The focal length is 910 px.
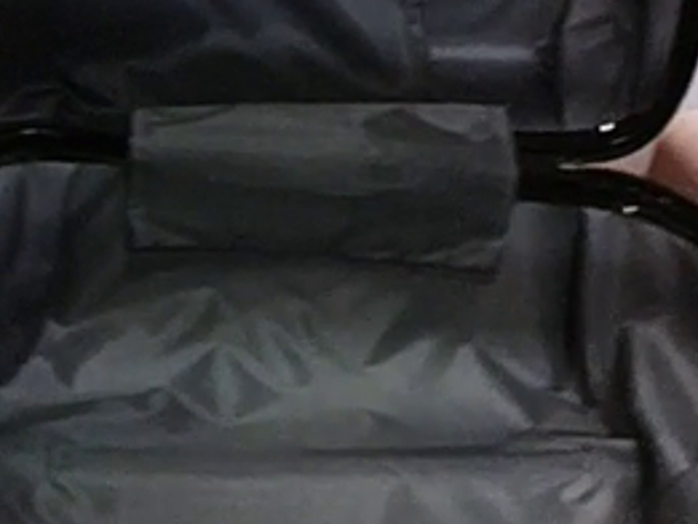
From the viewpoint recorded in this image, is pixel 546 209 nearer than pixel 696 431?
No

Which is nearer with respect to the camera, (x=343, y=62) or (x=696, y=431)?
(x=696, y=431)

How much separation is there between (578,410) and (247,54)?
0.902 ft

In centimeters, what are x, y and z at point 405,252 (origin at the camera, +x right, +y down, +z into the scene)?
(3.0, -0.5, 48.4)

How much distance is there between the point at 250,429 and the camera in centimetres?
44.0

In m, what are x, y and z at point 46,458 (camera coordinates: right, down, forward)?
(-0.129, 0.086, 0.371)

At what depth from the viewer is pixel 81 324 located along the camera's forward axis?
45.5cm

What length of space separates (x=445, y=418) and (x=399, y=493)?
0.256 feet

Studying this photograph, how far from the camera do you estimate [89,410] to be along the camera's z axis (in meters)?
0.42

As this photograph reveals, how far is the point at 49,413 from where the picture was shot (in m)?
0.41

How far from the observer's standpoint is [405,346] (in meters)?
0.49

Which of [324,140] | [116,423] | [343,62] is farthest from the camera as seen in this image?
[343,62]

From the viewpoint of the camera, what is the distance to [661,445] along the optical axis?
0.42m

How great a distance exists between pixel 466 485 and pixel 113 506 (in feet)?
0.53

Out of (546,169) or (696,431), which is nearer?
(696,431)

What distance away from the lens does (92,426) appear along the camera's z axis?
0.41 m

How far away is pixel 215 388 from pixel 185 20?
20.5 cm

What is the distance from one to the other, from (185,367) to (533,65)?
0.940 ft

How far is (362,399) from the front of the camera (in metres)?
0.47

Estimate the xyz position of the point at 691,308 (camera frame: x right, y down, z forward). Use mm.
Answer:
(186, 26, 471)

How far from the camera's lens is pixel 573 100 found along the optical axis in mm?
533

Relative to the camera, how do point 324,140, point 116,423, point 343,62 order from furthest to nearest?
1. point 343,62
2. point 324,140
3. point 116,423

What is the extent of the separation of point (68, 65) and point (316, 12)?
0.14 m
